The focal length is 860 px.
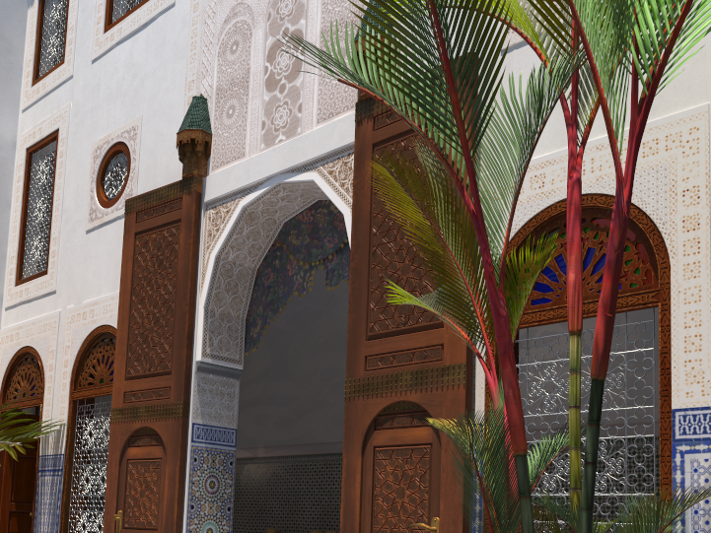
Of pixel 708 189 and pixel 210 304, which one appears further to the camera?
pixel 210 304

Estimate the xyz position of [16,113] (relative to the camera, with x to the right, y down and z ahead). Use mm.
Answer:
(-2378, -1053, 6271)

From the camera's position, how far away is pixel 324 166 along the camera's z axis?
3811 millimetres

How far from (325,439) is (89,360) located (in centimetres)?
233

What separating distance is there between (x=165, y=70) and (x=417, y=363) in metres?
2.65

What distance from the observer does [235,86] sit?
443 cm

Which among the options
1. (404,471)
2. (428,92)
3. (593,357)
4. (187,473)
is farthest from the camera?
(187,473)

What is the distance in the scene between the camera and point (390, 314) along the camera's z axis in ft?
10.7

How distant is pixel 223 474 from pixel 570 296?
254 centimetres

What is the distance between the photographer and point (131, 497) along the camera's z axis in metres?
4.15

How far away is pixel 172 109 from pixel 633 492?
3328 millimetres

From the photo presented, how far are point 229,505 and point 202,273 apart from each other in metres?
1.15

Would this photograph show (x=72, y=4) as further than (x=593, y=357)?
Yes

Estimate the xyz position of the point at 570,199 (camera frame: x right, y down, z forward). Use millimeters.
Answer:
(510, -153, 2140)

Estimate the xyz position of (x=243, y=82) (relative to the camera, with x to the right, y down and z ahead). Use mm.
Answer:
(-546, -872, 4389)

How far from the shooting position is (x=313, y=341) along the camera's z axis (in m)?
7.04

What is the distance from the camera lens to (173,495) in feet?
12.9

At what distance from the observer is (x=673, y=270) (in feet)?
8.52

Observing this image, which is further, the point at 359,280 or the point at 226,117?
the point at 226,117

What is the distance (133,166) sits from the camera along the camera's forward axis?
4974 millimetres

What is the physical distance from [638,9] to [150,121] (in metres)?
3.58

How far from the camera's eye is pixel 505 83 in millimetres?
3238

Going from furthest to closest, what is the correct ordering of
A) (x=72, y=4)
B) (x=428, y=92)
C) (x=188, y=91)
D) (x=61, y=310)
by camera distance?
(x=72, y=4) → (x=61, y=310) → (x=188, y=91) → (x=428, y=92)
